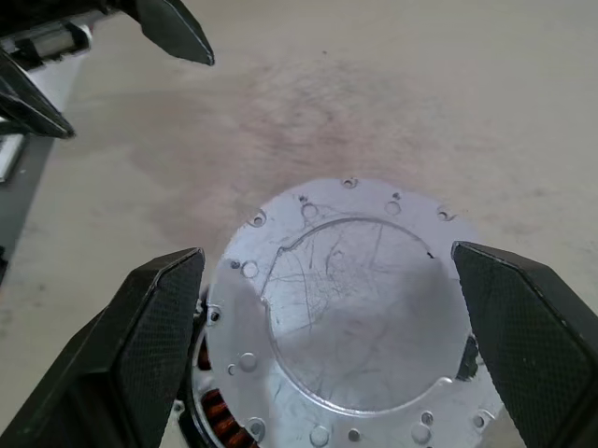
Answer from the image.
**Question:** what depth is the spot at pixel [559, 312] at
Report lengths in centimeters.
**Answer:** 6.3 centimeters.

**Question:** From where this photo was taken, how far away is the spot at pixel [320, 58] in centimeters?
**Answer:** 32.6 centimeters.

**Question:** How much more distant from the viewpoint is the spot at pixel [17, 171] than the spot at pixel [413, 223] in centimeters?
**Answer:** 12.6 centimeters.

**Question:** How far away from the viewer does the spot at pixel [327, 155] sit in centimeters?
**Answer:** 23.4 centimeters.

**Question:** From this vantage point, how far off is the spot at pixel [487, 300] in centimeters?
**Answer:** 8.1 centimeters.

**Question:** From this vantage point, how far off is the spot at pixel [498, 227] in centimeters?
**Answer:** 18.6 centimeters.

